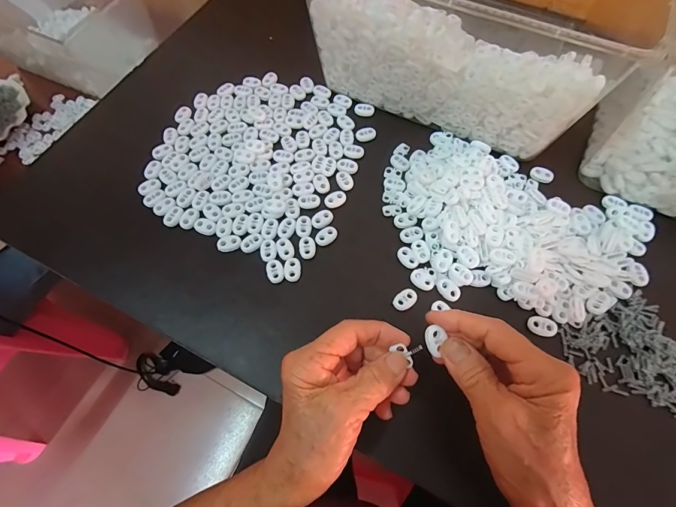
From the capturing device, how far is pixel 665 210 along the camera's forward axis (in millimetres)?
338

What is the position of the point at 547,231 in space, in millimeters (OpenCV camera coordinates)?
(192, -20, 317)

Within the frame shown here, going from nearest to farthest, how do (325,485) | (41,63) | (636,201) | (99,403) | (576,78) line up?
(325,485)
(576,78)
(636,201)
(41,63)
(99,403)

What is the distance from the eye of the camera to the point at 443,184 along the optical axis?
1.094 feet

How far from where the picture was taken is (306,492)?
8.11 inches

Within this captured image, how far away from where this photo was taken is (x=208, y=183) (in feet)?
1.170

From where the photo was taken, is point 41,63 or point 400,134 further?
point 41,63

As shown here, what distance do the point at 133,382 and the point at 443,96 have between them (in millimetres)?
1065

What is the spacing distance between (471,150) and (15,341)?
94.3 cm

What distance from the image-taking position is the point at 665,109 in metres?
0.368

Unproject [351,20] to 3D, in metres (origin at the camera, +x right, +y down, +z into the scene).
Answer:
(0.012, -0.215, 0.319)

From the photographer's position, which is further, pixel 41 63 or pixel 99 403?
pixel 99 403

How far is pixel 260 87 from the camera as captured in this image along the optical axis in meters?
0.413

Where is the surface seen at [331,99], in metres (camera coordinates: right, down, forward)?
(-0.007, -0.180, 0.405)

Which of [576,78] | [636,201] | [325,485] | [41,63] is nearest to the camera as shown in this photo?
[325,485]

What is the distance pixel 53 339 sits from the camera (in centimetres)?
81.1

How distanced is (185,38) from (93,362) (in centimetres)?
105.4

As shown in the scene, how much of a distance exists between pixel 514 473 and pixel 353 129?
33.5 centimetres

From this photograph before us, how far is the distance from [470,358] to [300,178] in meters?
0.235

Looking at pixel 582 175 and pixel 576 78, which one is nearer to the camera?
pixel 576 78

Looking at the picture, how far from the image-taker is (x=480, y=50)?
31.7cm

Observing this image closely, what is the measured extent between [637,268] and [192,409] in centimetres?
109.2

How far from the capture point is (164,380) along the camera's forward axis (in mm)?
979
